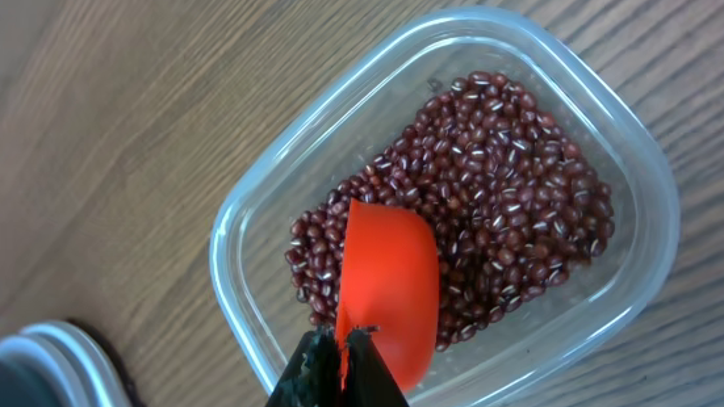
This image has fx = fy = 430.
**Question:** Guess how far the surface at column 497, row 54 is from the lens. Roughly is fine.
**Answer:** around 15 centimeters

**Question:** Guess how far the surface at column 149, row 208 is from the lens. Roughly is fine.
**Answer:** around 30 centimeters

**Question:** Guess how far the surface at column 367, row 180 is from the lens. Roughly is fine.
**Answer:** around 21 centimeters

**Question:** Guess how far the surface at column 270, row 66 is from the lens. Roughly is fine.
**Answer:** around 26 centimeters

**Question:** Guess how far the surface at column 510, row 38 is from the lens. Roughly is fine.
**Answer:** around 13 centimeters

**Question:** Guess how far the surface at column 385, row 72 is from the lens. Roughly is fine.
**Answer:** around 15 centimeters

